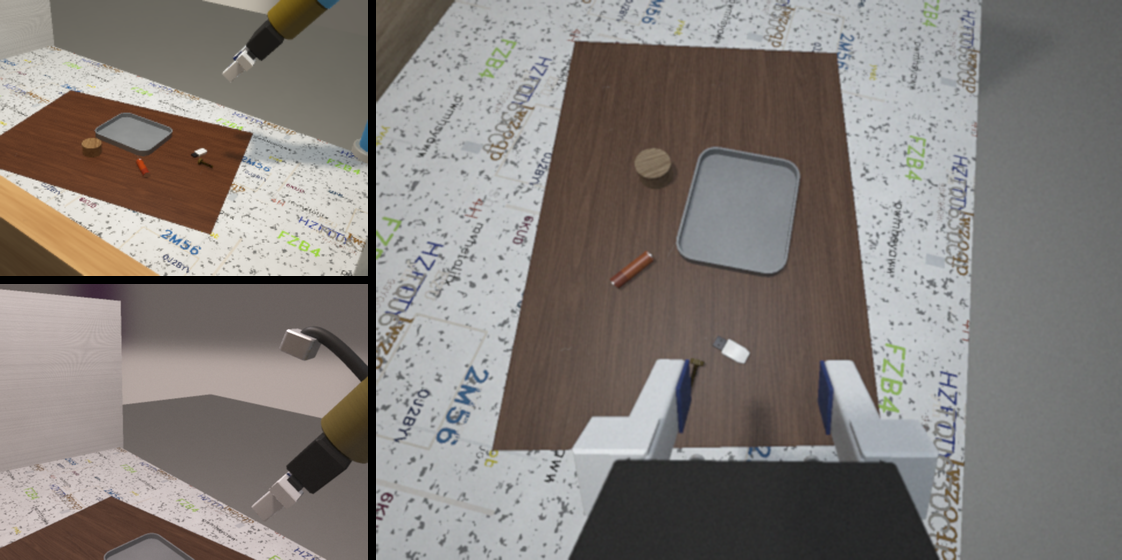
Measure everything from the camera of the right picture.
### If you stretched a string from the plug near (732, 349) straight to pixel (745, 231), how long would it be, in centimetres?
13.9 centimeters

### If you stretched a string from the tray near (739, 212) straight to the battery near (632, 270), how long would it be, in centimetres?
14.1 centimeters

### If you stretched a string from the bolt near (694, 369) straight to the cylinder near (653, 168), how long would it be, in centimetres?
23.5 centimeters

